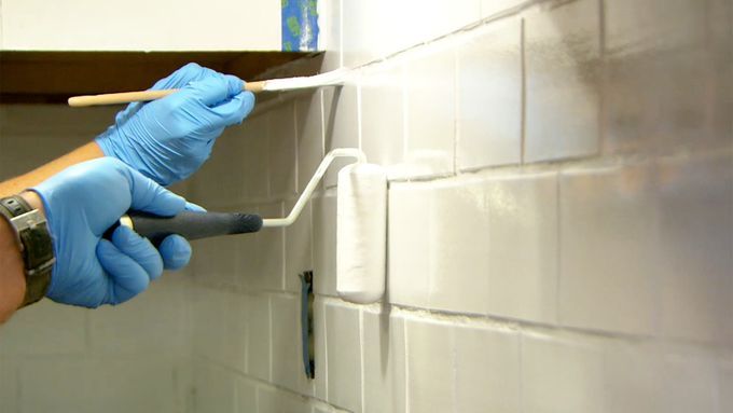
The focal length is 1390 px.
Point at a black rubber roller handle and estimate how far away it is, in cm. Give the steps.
Location: (189, 224)
Opposite edges: (107, 232), (261, 223)
Apparent size = √((261 - 107)² + (232 - 223)²) = 154 px
Real size ≈ 10.8 cm
Distance from the camera = focal length · real size / apparent size = 1390 · 10.8 / 154 = 97.5 cm
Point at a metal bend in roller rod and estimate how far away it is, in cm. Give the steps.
Location: (314, 184)
Opposite edges: (272, 226), (351, 148)
Apparent size = √((351 - 272)² + (226 - 148)²) = 111 px
Real size ≈ 9.0 cm
Distance from the camera = focal length · real size / apparent size = 1390 · 9.0 / 111 = 112.7 cm
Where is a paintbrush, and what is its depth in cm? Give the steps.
Location: (246, 86)
Opposite edges: (69, 101), (341, 78)
Apparent size = √((341 - 69)² + (101 - 78)²) = 273 px
Real size ≈ 21.7 cm
Distance from the camera = focal length · real size / apparent size = 1390 · 21.7 / 273 = 110.5 cm
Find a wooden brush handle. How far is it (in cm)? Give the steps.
Location: (140, 96)
Opposite edges: (69, 102), (263, 85)
Apparent size = √((263 - 69)² + (102 - 85)²) = 195 px
Real size ≈ 15.2 cm
Distance from the camera = focal length · real size / apparent size = 1390 · 15.2 / 195 = 108.3 cm
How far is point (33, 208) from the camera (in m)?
0.91
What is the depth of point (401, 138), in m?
1.03
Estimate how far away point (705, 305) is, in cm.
75.6
